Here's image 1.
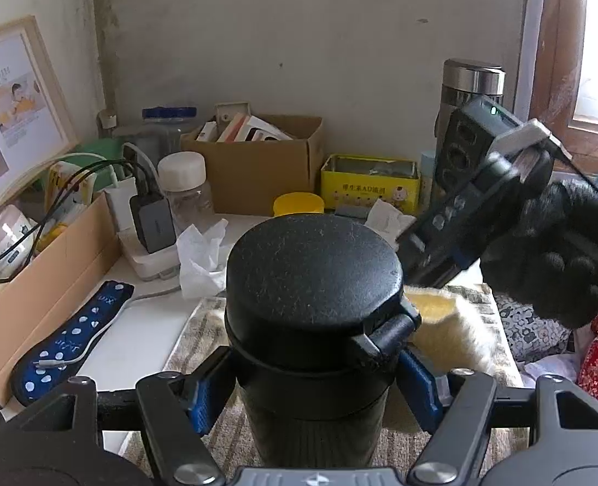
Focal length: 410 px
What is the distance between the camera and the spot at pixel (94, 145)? 57.4cm
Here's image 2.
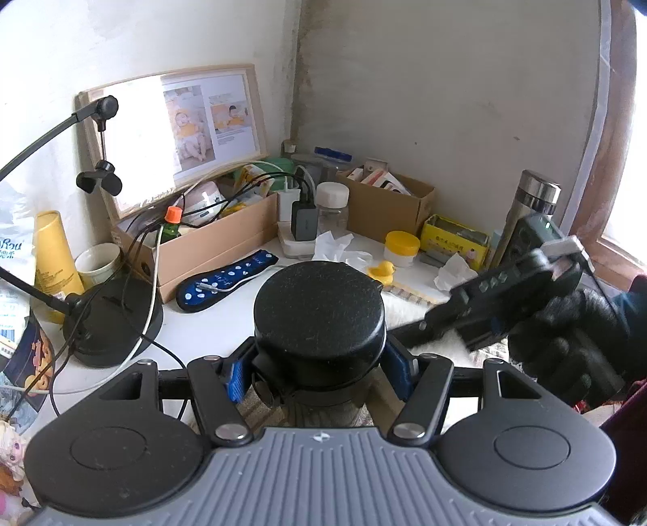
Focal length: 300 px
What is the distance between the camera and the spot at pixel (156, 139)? 43.1cm
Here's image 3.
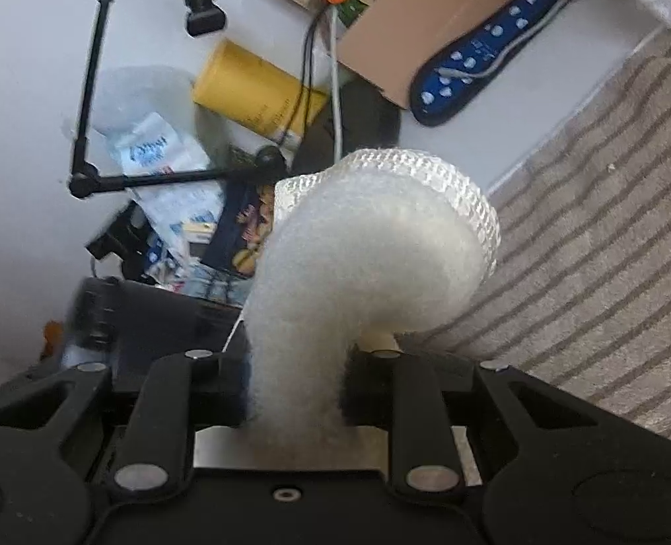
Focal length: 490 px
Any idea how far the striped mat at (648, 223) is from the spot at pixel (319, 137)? 36.1cm
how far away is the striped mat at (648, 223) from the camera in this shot 20.5cm
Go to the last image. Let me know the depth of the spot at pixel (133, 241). 64.3cm
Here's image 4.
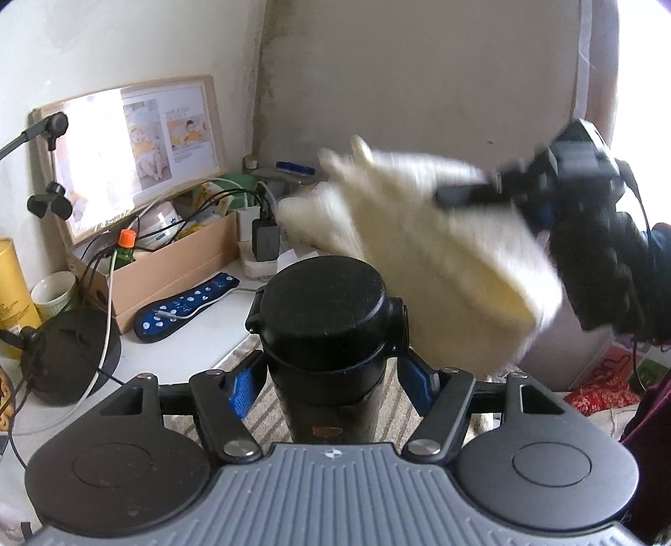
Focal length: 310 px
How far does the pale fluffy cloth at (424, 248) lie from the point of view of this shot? 16.2cm
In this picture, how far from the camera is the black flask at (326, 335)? 10.1cm
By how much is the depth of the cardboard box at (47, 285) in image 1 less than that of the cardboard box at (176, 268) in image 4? 6.2cm
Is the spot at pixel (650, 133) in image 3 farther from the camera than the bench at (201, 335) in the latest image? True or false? False
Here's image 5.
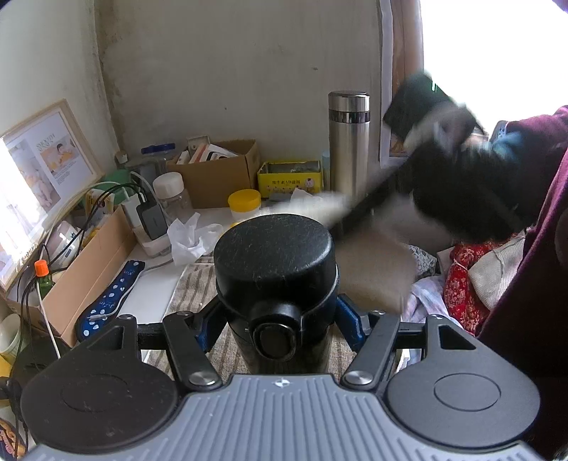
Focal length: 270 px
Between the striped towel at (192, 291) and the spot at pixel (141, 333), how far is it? 31.3cm
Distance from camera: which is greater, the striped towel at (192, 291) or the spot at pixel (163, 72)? The spot at pixel (163, 72)
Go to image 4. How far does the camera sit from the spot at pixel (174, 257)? 42.1cm
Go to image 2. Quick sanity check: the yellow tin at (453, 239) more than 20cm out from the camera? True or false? True
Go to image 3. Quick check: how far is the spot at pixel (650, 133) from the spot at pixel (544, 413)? 21.0cm
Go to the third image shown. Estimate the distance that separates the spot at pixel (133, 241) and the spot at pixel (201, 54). 27.5cm
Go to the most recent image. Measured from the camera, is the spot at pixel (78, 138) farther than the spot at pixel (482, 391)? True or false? True
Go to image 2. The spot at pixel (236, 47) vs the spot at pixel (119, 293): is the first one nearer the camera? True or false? False
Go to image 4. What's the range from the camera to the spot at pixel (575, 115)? 40.3cm
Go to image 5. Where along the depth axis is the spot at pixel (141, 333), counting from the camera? 8.5cm
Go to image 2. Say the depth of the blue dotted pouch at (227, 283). 45.2cm
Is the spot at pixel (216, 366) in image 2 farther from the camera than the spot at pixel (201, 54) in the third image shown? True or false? False
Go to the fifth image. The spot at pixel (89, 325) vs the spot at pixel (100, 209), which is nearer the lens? The spot at pixel (89, 325)
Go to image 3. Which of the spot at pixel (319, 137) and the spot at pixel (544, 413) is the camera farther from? The spot at pixel (319, 137)
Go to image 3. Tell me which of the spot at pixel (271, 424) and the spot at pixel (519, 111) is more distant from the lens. The spot at pixel (519, 111)
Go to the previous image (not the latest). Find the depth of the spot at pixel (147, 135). 44.5cm
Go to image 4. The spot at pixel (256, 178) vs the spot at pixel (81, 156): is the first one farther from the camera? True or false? True
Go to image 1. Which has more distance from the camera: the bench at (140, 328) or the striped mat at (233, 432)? The bench
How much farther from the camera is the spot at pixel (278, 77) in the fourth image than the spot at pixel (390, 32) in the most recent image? 22.3cm
